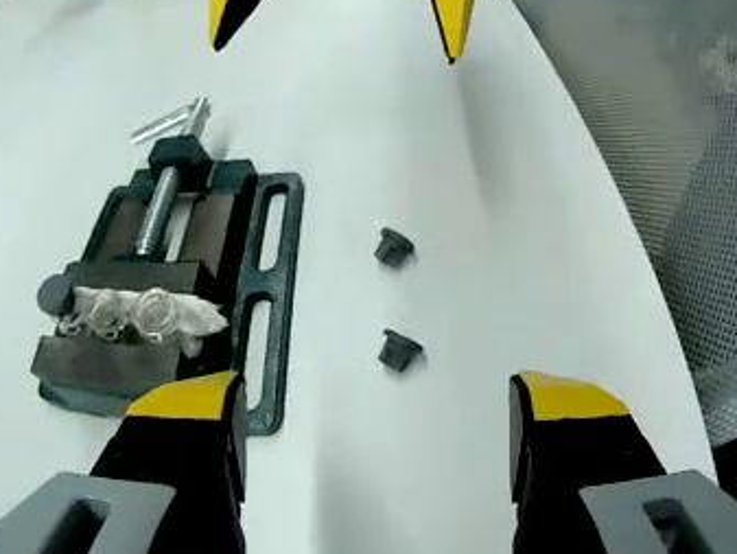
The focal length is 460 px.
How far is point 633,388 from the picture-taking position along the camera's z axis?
0.184 meters

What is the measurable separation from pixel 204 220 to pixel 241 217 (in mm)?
21

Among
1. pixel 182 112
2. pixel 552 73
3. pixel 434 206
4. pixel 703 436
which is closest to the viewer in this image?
pixel 703 436

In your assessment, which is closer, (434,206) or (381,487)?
(381,487)

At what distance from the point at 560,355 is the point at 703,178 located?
0.449ft

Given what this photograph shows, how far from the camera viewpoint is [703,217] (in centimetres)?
21.1

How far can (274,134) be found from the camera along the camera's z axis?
30.4 centimetres

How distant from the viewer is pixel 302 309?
22.8 centimetres

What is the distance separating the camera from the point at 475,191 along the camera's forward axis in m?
0.258

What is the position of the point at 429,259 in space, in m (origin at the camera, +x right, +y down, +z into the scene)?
(0.031, -0.009, 0.237)

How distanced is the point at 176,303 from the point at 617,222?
0.749 feet

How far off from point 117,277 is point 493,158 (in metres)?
0.221

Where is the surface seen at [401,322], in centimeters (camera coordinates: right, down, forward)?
(1.5, 2.2, 21.9)

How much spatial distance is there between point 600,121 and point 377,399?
24.7 centimetres

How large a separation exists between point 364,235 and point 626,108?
0.203 m

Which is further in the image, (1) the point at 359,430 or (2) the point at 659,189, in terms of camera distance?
(2) the point at 659,189

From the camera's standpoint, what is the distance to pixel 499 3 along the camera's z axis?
388mm

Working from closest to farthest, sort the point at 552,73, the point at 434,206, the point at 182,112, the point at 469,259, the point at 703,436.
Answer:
the point at 703,436 → the point at 469,259 → the point at 434,206 → the point at 182,112 → the point at 552,73

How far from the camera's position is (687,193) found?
0.223 meters

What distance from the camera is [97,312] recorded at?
174 millimetres

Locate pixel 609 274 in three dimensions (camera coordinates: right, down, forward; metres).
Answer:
(0.124, 0.004, 0.217)

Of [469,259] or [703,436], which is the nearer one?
[703,436]

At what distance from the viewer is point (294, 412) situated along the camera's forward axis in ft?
0.655
